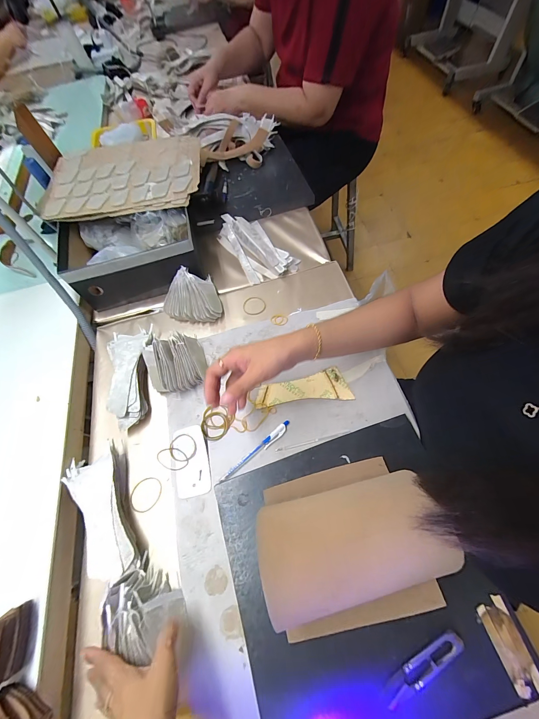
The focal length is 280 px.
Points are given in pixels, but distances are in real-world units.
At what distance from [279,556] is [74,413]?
427mm

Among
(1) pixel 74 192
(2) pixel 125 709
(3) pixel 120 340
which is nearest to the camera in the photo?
(2) pixel 125 709

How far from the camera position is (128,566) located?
0.368 metres

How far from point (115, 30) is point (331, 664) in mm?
2120

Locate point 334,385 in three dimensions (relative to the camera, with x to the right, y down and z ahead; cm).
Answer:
(11.0, 4.3, 46.8)

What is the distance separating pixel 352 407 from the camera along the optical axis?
17.91 inches

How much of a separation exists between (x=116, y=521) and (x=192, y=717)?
233 millimetres

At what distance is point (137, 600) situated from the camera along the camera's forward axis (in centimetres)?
33.6

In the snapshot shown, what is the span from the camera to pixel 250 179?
72.2cm

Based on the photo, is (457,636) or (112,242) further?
(112,242)

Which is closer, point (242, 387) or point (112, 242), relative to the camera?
point (242, 387)

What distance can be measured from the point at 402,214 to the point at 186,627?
1.924m

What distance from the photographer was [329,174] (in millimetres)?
971

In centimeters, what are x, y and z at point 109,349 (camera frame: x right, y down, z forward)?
(-29.9, -1.9, 52.3)

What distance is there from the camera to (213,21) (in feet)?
4.064

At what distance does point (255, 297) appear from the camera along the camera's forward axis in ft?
1.876

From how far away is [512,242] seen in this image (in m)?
0.224

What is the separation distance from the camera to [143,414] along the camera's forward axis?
0.471 metres

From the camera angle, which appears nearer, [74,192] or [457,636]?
[457,636]

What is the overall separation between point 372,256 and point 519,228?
138.9 cm

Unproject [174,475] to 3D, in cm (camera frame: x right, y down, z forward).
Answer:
(-14.9, 18.1, 43.9)

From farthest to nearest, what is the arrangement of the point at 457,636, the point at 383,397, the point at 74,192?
the point at 74,192, the point at 383,397, the point at 457,636

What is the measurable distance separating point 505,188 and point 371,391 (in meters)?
1.969
